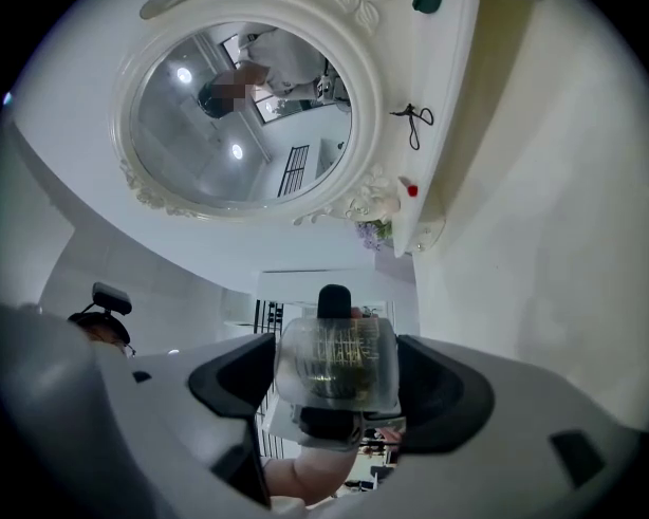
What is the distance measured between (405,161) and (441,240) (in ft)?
0.651

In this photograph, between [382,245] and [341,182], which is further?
[382,245]

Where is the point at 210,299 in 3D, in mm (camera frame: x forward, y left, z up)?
(3526, 2878, -1007)

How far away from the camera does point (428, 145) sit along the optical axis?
0.154m

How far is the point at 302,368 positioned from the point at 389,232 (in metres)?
0.498

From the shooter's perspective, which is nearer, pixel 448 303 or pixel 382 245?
pixel 448 303

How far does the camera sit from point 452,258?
0.273 metres

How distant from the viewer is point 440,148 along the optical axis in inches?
5.50

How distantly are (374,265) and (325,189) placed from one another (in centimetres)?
77.0

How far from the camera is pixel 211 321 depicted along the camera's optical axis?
135.10 inches

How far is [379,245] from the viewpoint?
1.839 ft

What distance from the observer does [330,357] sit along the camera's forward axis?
0.073m

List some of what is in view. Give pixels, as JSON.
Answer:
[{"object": "clear cap", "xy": [336, 358]}]

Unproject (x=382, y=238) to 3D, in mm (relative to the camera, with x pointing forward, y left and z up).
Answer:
(517, -194, 72)

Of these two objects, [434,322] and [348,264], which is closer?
[434,322]

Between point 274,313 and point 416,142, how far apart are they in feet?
12.149

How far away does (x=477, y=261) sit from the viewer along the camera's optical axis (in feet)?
0.638

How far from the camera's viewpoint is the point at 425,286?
43.1cm
